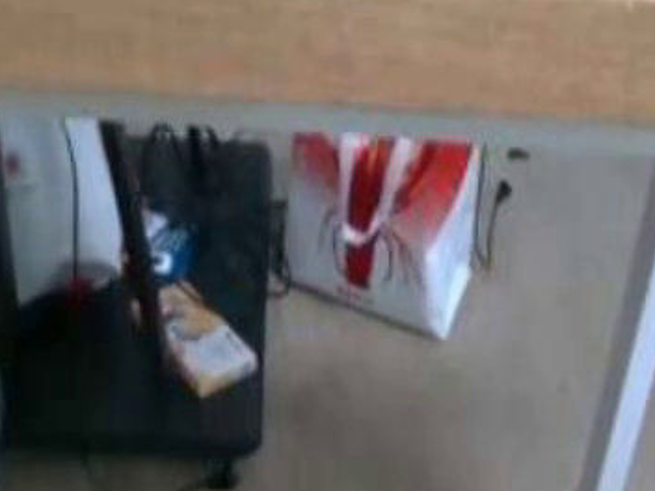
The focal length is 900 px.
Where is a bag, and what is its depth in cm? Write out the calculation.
Position in the image: (378, 237)
Opposite edges: (285, 225), (470, 242)
Apparent size = sqrt((470 - 285)^2 + (242 - 225)^2) = 186 px
True size: about 30.0 cm
Distance = focal length * true size / apparent size = 900 * 30.0 / 186 = 145.2 cm
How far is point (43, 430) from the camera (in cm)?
113.0
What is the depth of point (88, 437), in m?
1.13
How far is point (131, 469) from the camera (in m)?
1.19
